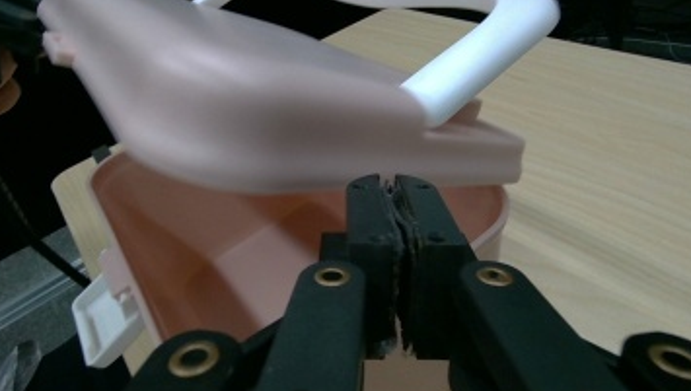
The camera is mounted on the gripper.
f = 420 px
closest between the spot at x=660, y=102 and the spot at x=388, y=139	spot at x=388, y=139
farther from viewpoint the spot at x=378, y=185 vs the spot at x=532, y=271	spot at x=532, y=271
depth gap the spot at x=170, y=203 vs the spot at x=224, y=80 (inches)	8
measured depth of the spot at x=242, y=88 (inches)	4
